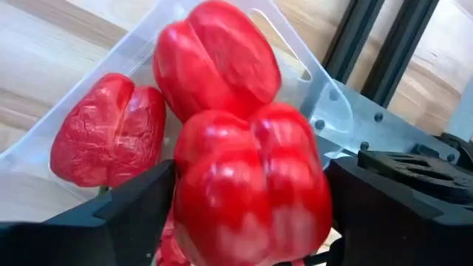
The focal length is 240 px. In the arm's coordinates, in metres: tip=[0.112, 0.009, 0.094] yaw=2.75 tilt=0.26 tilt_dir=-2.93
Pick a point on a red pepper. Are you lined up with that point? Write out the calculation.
Red pepper: at (251, 196)
Going straight down, the gripper lands at: (257, 173)
Gap right in the picture ≈ -0.010 m
Gap up in the picture ≈ 0.003 m
Picture right, in the arm's axes = (cos(yaw), sin(yaw)) = (cos(2.75), sin(2.75)) = (-0.924, 0.382)
Picture up, in the arm's axes = (-sin(yaw), cos(yaw)) = (-0.382, -0.924)
Move = gap right × picture right + gap up × picture up = -0.010 × (-0.924, 0.382) + 0.003 × (-0.382, -0.924) = (0.008, -0.007) m
New position = tip + move = (0.112, 0.009) + (0.008, -0.007) = (0.120, 0.002) m
Distance to move = √(0.008² + (-0.007)²) = 0.011 m
Lined up (within 0.02 m)? 0.011 < 0.02, so yes
